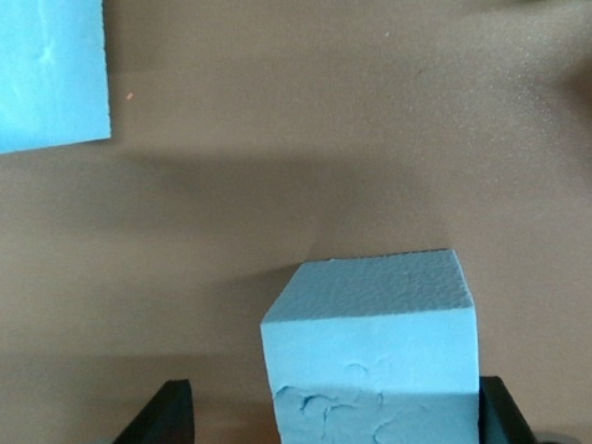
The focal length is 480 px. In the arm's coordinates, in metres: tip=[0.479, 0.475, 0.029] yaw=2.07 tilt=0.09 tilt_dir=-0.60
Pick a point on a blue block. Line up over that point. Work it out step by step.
Blue block: pixel (36, 67)
Where the gripper would land: (334, 386)
Error right in the picture ≈ -0.090 m
Error up in the picture ≈ 0.108 m
Picture right, in the arm's axes = (cos(yaw), sin(yaw)) = (cos(2.07), sin(2.07)) = (-0.479, 0.878)
Picture up, in the arm's axes = (-sin(yaw), cos(yaw)) = (-0.878, -0.479)
Move = error right × picture right + error up × picture up = -0.090 × (-0.479, 0.878) + 0.108 × (-0.878, -0.479) = (-0.052, -0.131) m
New position = tip + move = (0.479, 0.475) + (-0.052, -0.131) = (0.427, 0.344) m
Distance to move = √((-0.052)² + (-0.131)²) = 0.141 m
Lined up to begin with (within 0.02 m)? 0.141 ≥ 0.02, so no
